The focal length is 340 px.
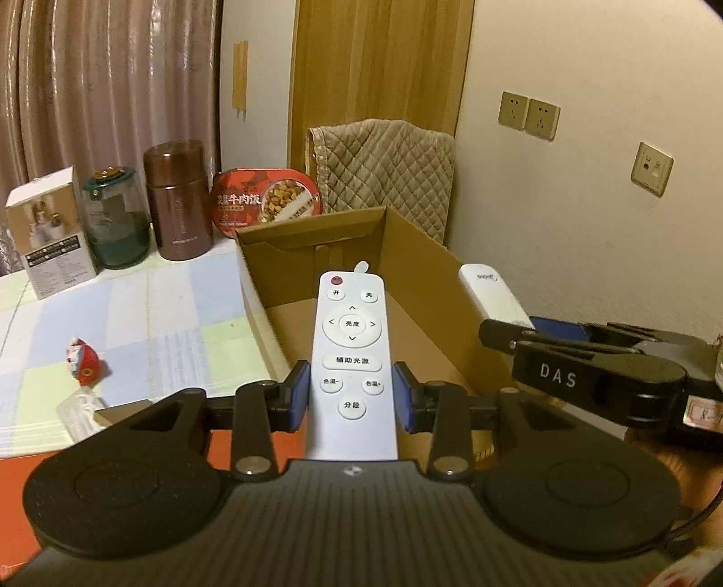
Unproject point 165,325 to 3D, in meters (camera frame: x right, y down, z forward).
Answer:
(-0.260, 0.052, 0.416)

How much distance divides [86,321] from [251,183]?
37.3 cm

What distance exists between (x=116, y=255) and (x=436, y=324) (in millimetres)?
533

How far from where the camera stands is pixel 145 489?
4.6cm

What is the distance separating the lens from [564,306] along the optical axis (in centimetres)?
74.2

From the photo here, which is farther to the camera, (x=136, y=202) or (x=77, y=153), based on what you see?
(x=77, y=153)

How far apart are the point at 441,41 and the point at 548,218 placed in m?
0.534

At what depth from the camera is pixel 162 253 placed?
0.540 metres

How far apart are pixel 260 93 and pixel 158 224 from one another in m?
0.473

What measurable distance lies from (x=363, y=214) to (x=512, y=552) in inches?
17.06

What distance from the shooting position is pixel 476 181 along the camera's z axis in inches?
34.92

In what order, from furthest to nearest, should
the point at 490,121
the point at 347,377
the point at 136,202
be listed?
the point at 490,121 > the point at 136,202 > the point at 347,377

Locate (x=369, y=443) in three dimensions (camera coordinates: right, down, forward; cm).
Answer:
(0.7, 6.3, 12.7)

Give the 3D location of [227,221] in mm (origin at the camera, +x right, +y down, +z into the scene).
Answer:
(-235, -125, 593)

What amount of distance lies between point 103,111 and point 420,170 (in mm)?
1233

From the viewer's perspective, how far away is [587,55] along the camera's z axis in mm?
478

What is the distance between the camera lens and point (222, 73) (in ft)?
3.455

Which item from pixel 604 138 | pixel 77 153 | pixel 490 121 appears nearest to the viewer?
pixel 604 138

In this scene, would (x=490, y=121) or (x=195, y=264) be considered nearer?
(x=195, y=264)

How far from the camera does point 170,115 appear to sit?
111.3cm

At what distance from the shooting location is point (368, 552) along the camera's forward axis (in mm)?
40

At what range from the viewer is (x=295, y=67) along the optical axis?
1.866ft

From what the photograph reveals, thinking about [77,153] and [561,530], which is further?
[77,153]
